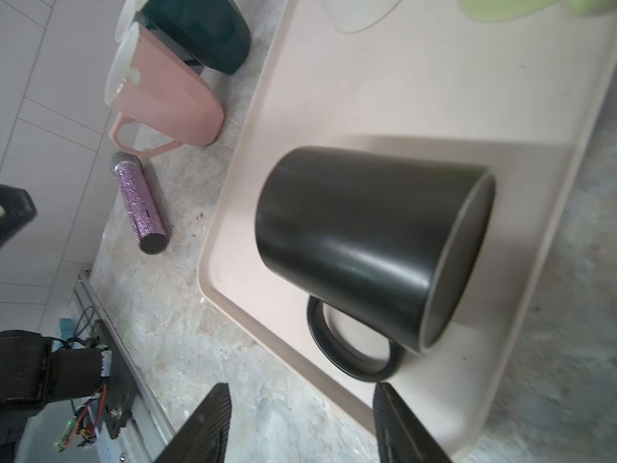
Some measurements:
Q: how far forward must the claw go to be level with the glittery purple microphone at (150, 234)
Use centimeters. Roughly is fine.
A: Roughly 26 centimeters.
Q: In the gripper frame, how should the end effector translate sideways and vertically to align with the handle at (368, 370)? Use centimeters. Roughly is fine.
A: Right 4 centimeters; down 5 centimeters.
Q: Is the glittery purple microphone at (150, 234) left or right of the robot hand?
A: Left.
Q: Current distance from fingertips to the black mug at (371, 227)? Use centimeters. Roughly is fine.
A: Roughly 7 centimeters.
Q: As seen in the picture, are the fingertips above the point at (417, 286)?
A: No.
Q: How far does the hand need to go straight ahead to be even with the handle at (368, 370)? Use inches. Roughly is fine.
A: Roughly 2 inches.
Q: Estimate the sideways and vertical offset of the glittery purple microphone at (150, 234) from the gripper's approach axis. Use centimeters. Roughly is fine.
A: Left 20 centimeters; down 5 centimeters.
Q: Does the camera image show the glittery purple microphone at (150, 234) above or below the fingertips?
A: Above.
